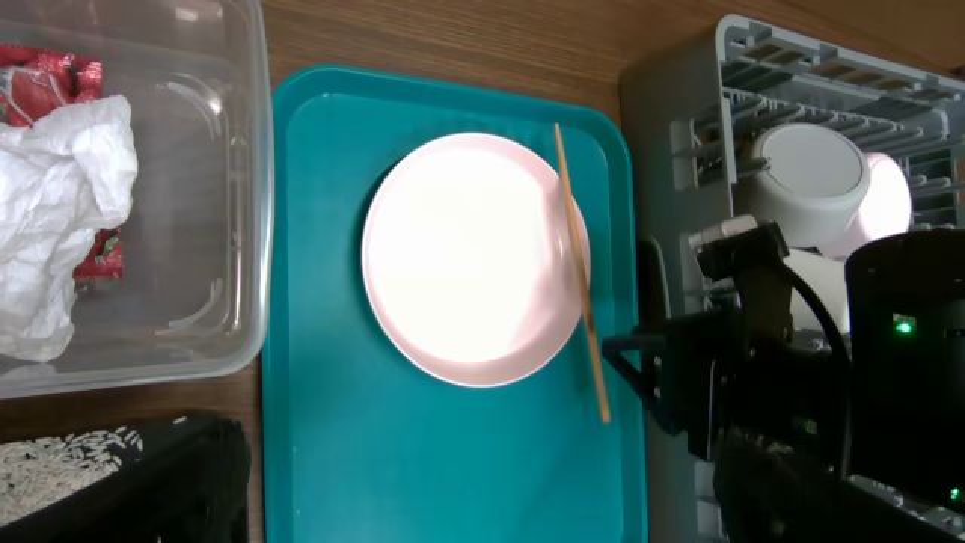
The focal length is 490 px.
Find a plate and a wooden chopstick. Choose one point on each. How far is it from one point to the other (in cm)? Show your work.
Plate: pixel (468, 269), depth ≈ 37.2 cm
Wooden chopstick: pixel (561, 151), depth ≈ 41.1 cm
Offset across the image ≈ 12.5 cm
Depth offset = 41.1 - 37.2 = 3.9 cm
Total distance = sqrt(offset across the image^2 + depth offset^2) = sqrt(12.5^2 + 3.9^2) = 13.1 cm
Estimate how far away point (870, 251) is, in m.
0.210
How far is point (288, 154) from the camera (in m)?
0.324
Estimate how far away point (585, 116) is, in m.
0.423
